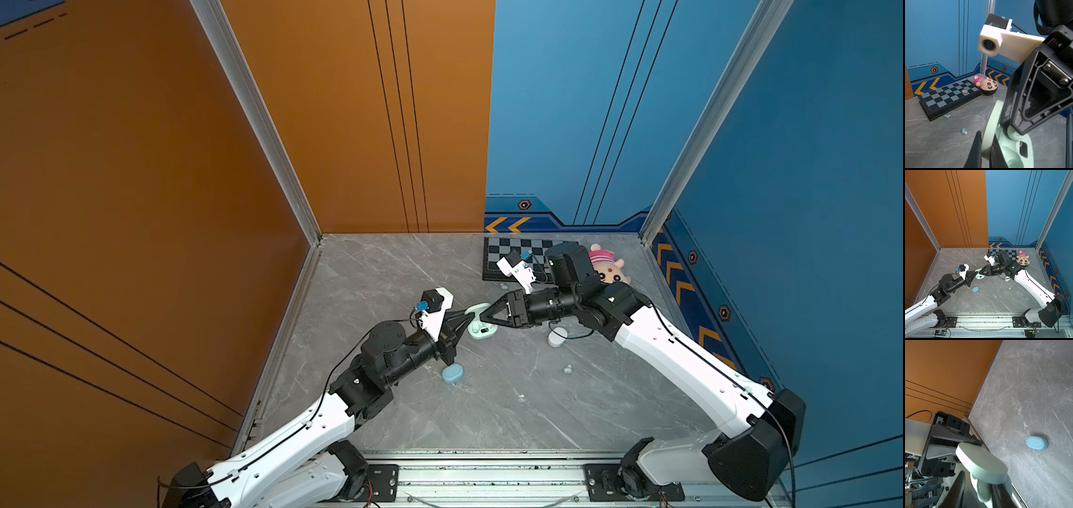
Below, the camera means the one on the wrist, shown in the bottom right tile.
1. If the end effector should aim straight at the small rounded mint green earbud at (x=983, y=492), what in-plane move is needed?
0.6 cm right, then 0.6 cm down
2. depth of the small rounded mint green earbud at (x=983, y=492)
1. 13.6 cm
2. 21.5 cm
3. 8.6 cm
3
